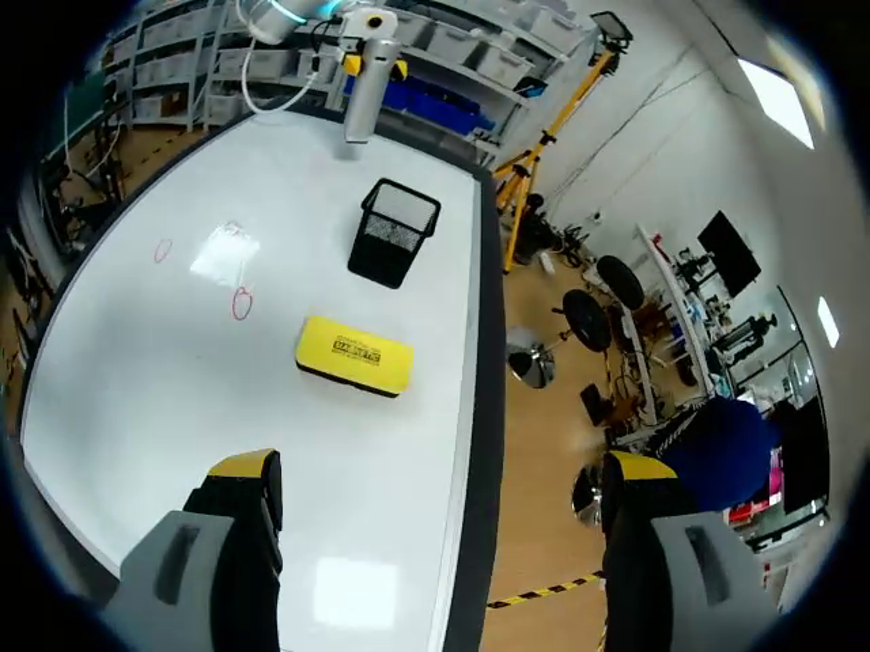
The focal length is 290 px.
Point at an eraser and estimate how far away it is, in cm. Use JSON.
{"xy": [352, 357], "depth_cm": 25.5}
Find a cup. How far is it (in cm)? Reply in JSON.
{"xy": [394, 230], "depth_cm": 27.2}
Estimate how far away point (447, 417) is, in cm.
29.7
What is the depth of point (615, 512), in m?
0.061
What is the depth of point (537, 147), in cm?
140.2
